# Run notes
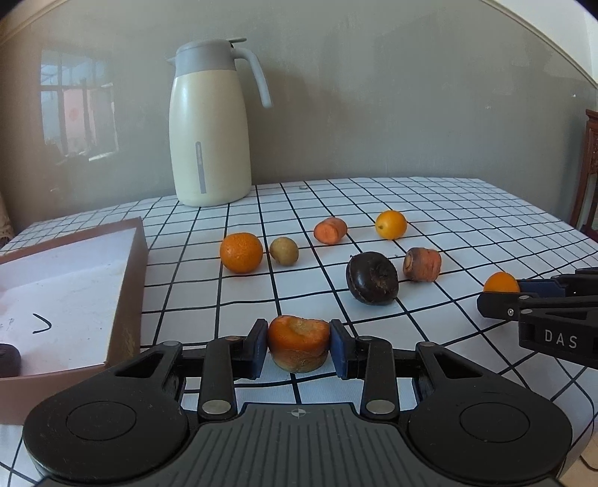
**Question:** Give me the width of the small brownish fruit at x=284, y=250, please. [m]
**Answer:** I'd put it at 0.028 m.

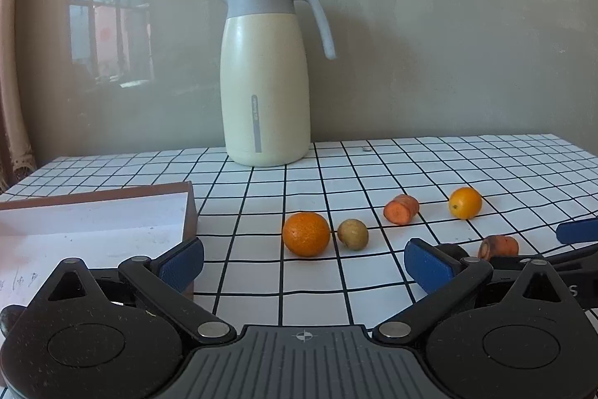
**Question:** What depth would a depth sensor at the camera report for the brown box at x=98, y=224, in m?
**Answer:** It's about 0.271 m away.

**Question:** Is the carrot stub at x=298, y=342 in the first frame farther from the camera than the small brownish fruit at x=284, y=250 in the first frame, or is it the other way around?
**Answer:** The small brownish fruit is the farther one.

